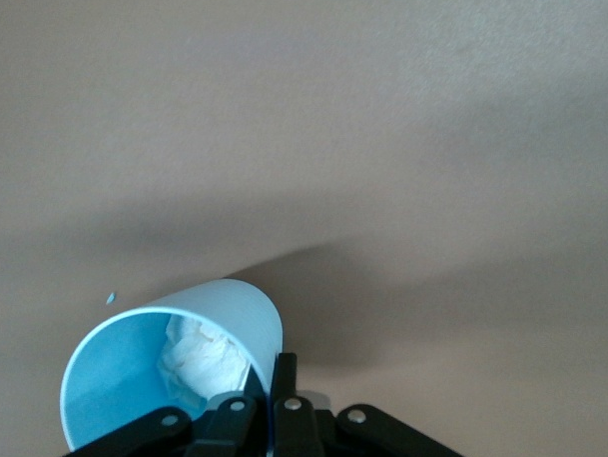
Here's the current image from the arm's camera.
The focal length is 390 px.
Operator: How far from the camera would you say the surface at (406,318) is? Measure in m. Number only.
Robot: 0.209
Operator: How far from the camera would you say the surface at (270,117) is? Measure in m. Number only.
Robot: 0.191
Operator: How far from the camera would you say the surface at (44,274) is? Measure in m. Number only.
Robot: 0.228
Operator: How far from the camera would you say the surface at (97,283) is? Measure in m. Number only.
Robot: 0.225
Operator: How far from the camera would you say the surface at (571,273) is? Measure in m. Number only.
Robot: 0.193
